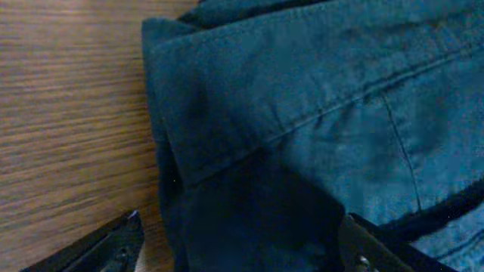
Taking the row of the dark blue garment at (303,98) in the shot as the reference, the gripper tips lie below it.
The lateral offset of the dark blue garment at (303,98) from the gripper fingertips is 0.03 meters to the right.
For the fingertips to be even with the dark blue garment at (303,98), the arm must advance 0.05 meters.
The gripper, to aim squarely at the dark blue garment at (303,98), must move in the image up.
